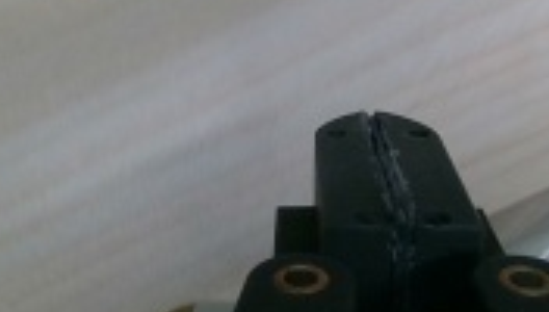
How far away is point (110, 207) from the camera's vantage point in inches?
5.99

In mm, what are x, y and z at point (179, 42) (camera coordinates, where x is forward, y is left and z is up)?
(158, 22, 27)

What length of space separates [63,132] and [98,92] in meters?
0.012

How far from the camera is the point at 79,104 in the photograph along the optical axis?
159mm

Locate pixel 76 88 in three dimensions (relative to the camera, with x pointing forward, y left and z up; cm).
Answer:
(16.0, 4.6, 1.6)

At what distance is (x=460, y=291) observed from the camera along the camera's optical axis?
0.252ft

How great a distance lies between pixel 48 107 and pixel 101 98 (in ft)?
0.042

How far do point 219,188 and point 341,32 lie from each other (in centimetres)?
4.4

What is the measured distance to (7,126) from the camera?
0.526 ft

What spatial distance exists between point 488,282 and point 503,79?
8.4 cm

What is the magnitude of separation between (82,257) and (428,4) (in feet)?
0.312

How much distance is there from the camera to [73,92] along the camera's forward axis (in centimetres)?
16.0

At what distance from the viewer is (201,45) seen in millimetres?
157

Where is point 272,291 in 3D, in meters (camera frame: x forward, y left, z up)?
(0.070, 0.000, -0.014)

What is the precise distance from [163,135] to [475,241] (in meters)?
0.092

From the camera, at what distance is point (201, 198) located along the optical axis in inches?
5.88

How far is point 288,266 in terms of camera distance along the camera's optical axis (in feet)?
0.241

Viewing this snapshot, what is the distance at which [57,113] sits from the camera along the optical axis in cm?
15.9
